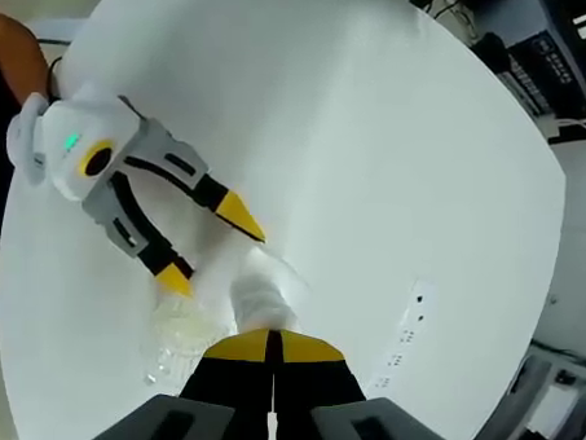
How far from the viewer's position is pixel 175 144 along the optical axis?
186 millimetres

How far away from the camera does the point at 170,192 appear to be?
0.266 m

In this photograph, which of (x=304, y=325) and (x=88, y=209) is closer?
(x=88, y=209)

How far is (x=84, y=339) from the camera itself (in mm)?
240

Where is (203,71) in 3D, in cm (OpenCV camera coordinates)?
(-10.0, -17.2, 26.7)

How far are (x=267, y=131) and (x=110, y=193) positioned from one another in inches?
7.14

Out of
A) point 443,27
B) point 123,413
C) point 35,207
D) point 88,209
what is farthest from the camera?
point 443,27

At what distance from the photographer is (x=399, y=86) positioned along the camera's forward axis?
0.336 meters

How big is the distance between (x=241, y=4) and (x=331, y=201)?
0.290 m

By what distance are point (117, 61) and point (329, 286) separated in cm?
38.4

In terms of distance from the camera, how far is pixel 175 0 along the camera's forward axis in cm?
24.7

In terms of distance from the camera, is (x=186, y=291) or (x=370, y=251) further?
(x=370, y=251)

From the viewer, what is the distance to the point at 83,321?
0.240 metres

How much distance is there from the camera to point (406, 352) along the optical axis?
36.3 cm

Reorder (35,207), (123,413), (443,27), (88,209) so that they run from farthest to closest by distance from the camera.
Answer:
(443,27), (123,413), (35,207), (88,209)

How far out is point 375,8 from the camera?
1.066ft

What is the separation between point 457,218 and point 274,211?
29.3 cm

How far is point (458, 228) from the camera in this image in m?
0.377

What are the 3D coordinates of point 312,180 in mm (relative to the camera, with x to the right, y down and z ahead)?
(23, -45, 307)

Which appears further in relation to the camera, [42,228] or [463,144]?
[463,144]

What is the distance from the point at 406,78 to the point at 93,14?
0.470 m

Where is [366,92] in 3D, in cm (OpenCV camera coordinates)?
(10.2, -16.7, 32.2)

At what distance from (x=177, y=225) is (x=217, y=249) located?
50mm
